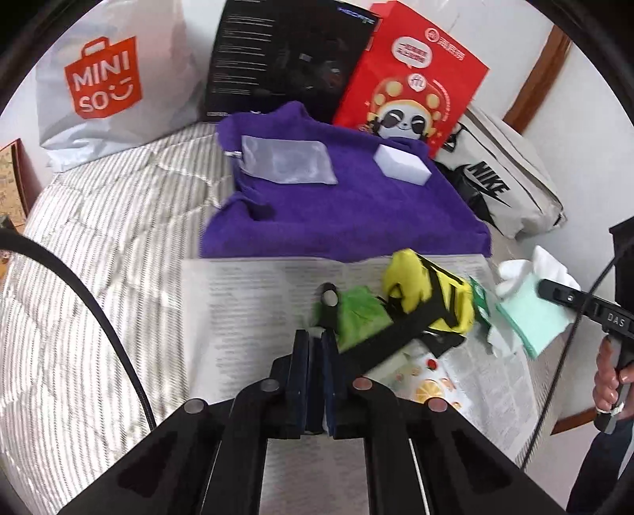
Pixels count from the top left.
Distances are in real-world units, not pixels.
How far are the spot at pixel x=451, y=259 and the spot at pixel x=344, y=328 from each other? Answer in a sentence.

They're about 20.0 centimeters apart.

How far does the spot at pixel x=344, y=328 lie from the point of view of this shot? Tell me briefly.

15.4 centimeters or so.

Compute the depth of the spot at pixel x=266, y=277 in camera coordinates. Answer in a sentence.

The camera is 17.7 centimeters from the spot at pixel x=266, y=277.

Which is the more faraway one, the spot at pixel x=266, y=252 or the spot at pixel x=451, y=259? Tell me briefly.

Farther: the spot at pixel x=451, y=259

Estimate depth: the spot at pixel x=423, y=131. Answer in a sentence.

The camera is 35.9 centimeters from the spot at pixel x=423, y=131.

The spot at pixel x=427, y=172 or the spot at pixel x=153, y=296: which one is farther away from the camera? Answer in a sentence.

I think the spot at pixel x=427, y=172.

need distance the spot at pixel x=266, y=252 to the spot at pixel x=266, y=277
Tell me briefly.

Close to 1.9 centimeters.

